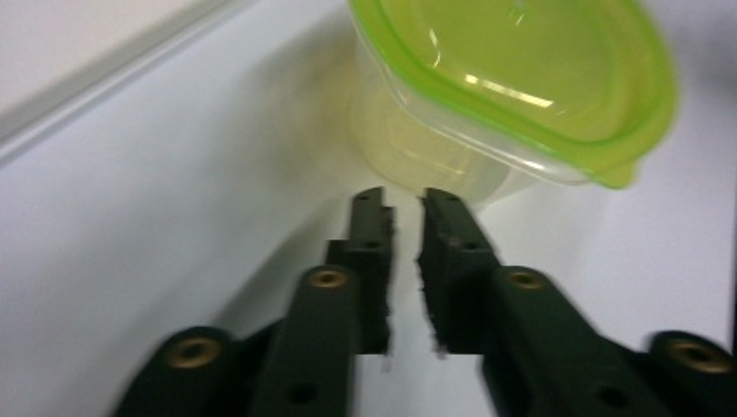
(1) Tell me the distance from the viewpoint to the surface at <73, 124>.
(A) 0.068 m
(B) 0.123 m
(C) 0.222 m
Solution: B
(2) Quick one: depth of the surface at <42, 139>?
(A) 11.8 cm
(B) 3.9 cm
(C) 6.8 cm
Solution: A
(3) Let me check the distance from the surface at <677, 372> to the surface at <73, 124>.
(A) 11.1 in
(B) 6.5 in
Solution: B
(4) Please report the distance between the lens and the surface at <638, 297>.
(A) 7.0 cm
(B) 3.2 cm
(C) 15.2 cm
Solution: C
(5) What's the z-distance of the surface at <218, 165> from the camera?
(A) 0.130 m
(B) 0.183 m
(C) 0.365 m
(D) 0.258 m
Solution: A
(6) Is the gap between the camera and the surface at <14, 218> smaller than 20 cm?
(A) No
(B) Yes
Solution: B
